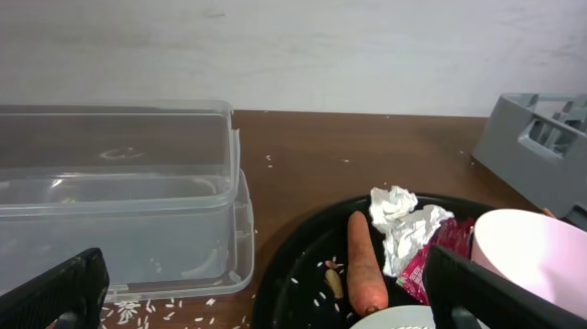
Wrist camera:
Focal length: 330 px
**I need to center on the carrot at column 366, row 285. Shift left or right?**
Right.

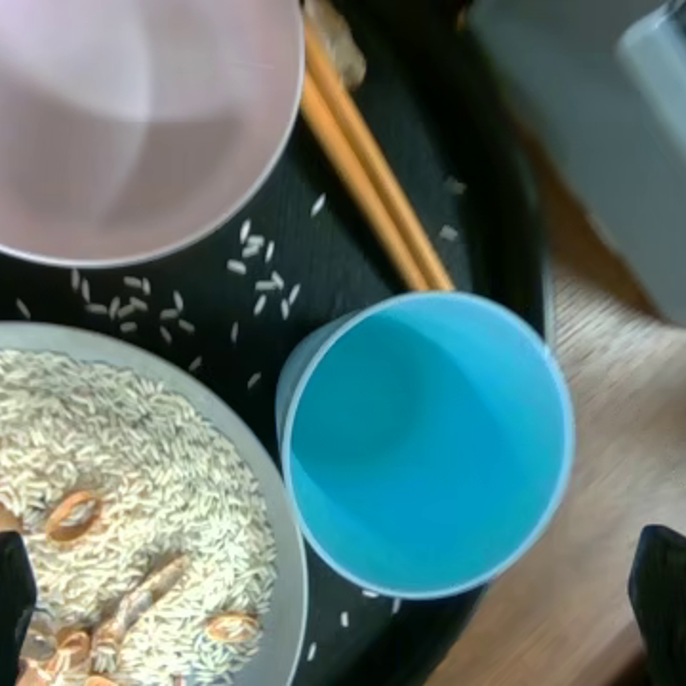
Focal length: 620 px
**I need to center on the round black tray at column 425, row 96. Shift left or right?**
Right.

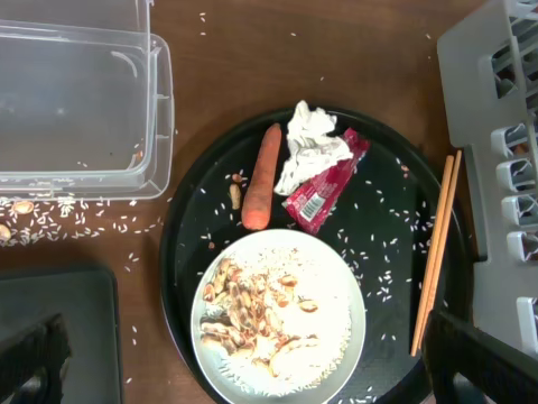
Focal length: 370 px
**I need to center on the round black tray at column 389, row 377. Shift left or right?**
Right.

